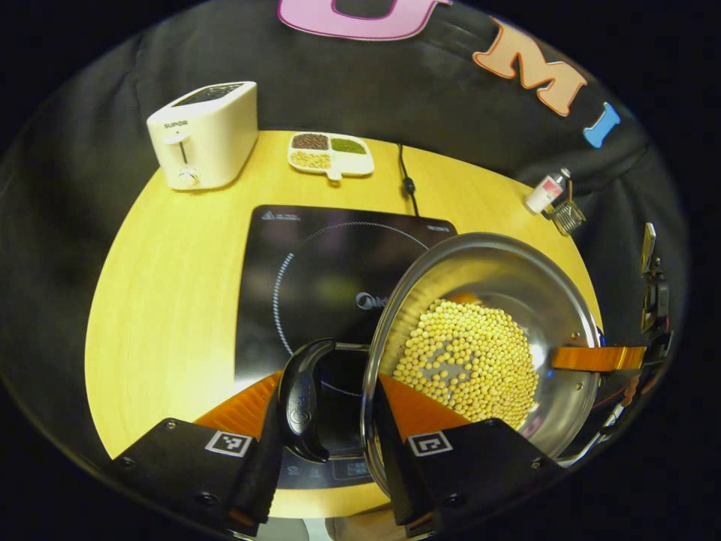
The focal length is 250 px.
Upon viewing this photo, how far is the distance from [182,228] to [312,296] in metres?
0.230

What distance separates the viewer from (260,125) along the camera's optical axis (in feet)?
1.332

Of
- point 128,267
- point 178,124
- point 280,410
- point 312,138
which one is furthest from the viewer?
point 312,138

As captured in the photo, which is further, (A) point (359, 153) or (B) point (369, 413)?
(A) point (359, 153)

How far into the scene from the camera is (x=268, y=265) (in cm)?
22.6

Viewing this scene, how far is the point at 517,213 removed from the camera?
1.678ft

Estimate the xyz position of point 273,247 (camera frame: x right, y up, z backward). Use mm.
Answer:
(-90, 28, -236)

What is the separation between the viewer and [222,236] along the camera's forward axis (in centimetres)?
27.8

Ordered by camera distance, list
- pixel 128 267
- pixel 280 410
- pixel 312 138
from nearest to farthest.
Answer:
pixel 280 410 → pixel 128 267 → pixel 312 138

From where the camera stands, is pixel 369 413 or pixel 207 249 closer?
pixel 369 413

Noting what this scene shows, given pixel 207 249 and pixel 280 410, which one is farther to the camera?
pixel 207 249

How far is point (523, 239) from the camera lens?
0.459 meters

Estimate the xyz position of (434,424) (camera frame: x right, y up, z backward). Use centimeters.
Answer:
(3.4, -7.4, -7.9)

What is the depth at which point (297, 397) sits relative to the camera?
103mm

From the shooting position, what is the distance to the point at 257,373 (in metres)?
0.180

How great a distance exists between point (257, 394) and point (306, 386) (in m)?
0.027

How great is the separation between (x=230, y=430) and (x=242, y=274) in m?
0.178

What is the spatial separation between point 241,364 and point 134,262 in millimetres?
234

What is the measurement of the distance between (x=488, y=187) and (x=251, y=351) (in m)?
0.639

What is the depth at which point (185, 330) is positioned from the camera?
0.206 metres

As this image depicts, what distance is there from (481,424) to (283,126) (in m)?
0.600

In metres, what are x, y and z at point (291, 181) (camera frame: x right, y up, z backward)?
(-0.110, 0.167, -0.357)

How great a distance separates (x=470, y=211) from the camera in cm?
44.3
